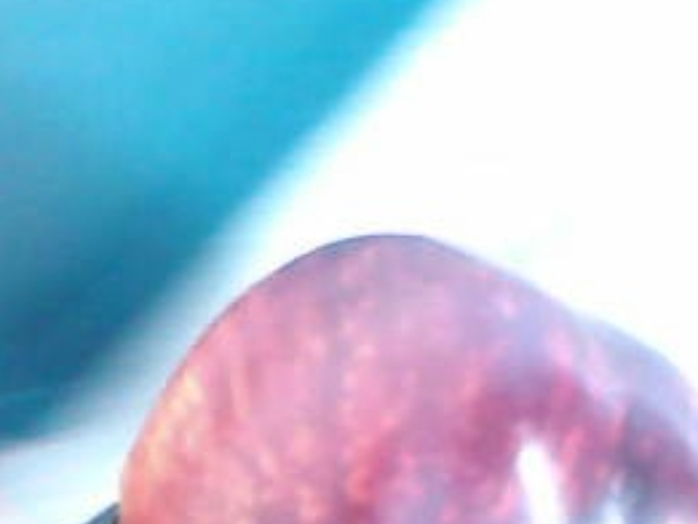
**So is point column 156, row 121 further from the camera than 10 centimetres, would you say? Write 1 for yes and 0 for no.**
1

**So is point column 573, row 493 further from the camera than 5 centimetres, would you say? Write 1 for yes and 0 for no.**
1

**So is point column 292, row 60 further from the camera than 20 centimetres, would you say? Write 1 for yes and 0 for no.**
1

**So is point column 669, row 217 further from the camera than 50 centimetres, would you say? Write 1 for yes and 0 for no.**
0

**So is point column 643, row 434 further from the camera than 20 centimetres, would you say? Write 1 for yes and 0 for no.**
0

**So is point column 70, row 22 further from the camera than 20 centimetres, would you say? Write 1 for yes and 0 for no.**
1

